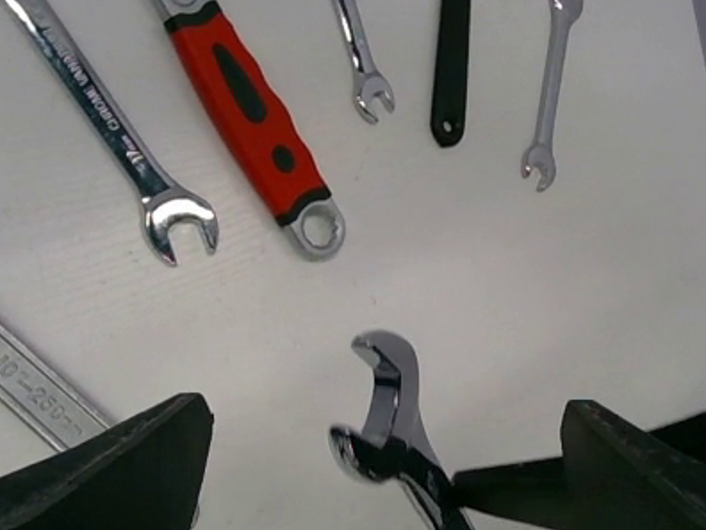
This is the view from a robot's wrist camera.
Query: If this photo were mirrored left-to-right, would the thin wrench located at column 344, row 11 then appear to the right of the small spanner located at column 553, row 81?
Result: yes
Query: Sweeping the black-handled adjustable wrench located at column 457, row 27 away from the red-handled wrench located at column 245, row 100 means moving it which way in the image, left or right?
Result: right
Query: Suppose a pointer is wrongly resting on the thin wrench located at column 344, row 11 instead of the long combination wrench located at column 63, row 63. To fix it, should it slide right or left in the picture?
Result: left
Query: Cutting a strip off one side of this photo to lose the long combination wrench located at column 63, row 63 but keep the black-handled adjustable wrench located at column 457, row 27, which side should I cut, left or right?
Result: left
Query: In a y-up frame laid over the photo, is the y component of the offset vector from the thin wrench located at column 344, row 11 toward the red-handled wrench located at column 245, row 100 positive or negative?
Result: negative
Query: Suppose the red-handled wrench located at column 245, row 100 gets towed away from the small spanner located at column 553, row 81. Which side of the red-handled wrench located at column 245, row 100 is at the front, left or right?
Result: left
